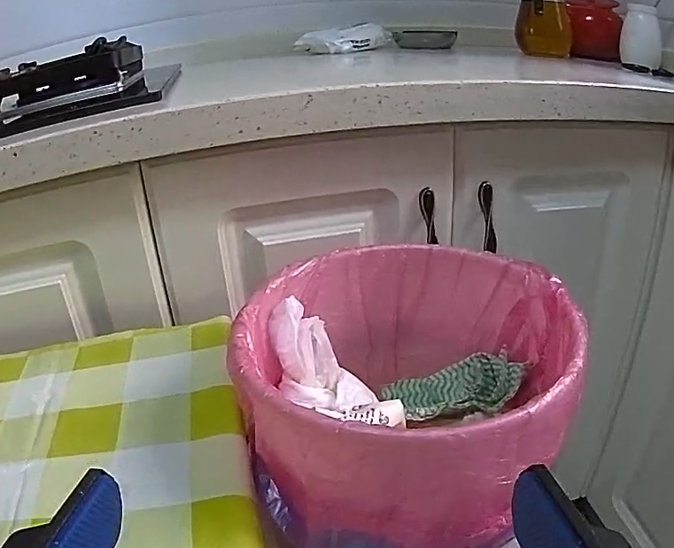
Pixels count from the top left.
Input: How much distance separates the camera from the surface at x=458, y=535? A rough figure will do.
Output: 0.29 metres.
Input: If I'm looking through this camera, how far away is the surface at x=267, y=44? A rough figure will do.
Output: 0.96 metres.
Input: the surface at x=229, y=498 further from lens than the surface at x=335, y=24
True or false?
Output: False.
